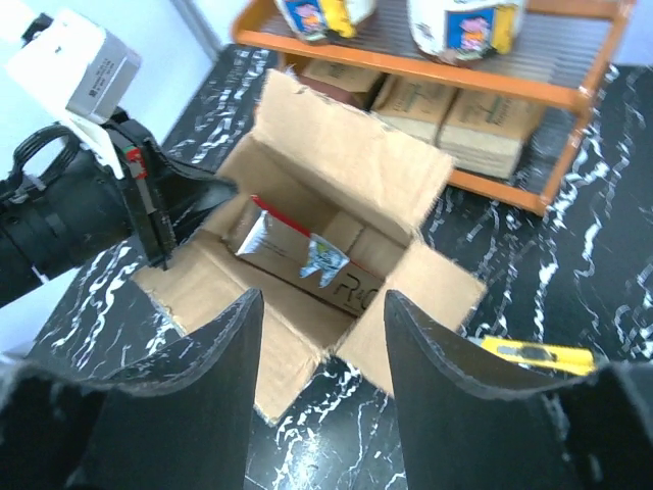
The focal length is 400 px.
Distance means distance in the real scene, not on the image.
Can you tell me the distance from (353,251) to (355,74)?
0.974 feet

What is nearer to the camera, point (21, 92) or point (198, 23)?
point (21, 92)

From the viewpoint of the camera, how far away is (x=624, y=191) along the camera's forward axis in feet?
1.610

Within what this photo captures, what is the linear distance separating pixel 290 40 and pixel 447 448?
1.928 ft

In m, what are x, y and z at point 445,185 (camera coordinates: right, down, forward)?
(0.163, -0.091, 0.567)

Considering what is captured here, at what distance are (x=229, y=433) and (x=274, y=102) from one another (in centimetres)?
26.1

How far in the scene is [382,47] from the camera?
1.643 ft

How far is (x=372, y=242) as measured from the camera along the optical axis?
18.95 inches

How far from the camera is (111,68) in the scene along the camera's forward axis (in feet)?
0.632

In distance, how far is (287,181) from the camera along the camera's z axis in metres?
0.386

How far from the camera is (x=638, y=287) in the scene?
0.442 m

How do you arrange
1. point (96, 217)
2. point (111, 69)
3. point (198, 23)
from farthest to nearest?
point (198, 23)
point (96, 217)
point (111, 69)

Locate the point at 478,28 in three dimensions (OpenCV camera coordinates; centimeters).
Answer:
(14.8, -22.3, 39.8)

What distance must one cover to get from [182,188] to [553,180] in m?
0.426

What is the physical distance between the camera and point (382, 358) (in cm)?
24.0

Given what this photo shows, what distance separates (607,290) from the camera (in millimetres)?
450

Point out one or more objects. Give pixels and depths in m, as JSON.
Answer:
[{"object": "plain brown box", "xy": [352, 168], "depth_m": 0.277}, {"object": "red-and-silver packet", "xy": [291, 246], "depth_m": 0.362}, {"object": "smooth wooden rack", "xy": [408, 68], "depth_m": 0.466}, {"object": "black table", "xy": [633, 204], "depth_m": 0.481}, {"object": "yellow cutter", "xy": [536, 353], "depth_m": 0.436}, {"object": "orange rack", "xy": [571, 92], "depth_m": 0.389}]

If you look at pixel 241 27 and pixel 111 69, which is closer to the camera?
pixel 111 69
